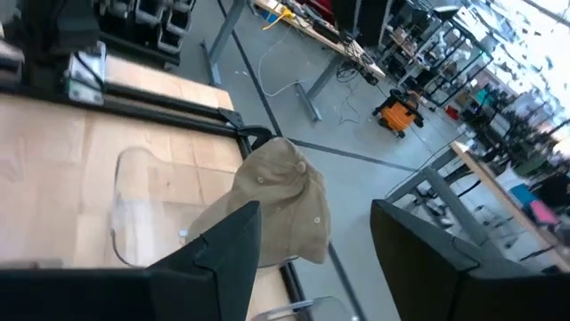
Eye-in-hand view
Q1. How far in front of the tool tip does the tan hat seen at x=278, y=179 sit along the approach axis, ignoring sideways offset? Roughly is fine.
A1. Roughly 26 cm.

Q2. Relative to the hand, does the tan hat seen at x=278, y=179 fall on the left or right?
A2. The tan hat seen at x=278, y=179? left.

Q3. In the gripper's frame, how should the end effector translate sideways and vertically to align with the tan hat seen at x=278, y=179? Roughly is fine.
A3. Move 2 cm to the left and 10 cm down.

